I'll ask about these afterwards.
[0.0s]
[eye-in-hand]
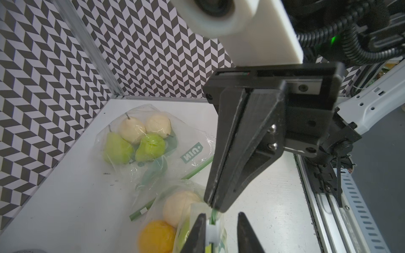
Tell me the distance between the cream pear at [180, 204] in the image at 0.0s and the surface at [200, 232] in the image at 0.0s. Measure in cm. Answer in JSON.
{"value_cm": 25}
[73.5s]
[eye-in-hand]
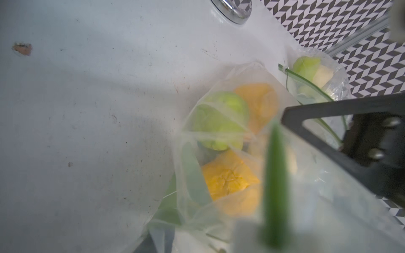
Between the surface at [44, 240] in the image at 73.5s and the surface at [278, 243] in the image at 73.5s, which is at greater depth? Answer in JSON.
{"value": "surface at [44, 240] in the image at 73.5s"}
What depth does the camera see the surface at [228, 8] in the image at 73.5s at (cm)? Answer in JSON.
{"value_cm": 30}
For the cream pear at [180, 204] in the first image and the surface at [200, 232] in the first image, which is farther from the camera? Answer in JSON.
{"value": "cream pear at [180, 204] in the first image"}
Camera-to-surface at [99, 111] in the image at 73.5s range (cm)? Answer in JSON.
{"value_cm": 13}
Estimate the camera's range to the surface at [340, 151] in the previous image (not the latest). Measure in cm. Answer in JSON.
{"value_cm": 29}
